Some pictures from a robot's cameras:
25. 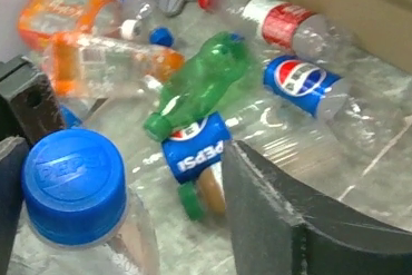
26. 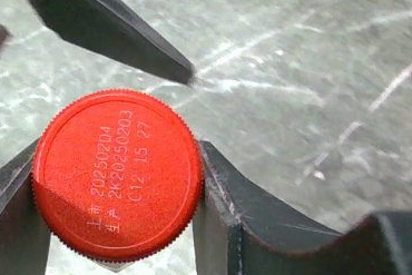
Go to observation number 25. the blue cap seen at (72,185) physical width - 2.7 centimeters
